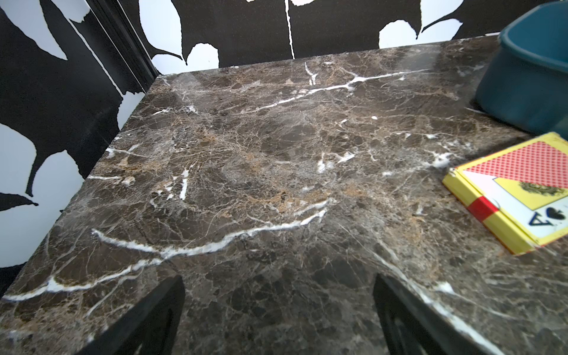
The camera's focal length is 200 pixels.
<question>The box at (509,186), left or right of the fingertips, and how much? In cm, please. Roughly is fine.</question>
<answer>17 cm to the right</answer>
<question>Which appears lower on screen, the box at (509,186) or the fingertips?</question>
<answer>the fingertips</answer>
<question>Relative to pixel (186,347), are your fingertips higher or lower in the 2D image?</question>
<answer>higher</answer>
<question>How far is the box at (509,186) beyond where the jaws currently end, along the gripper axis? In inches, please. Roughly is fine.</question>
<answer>3 in</answer>
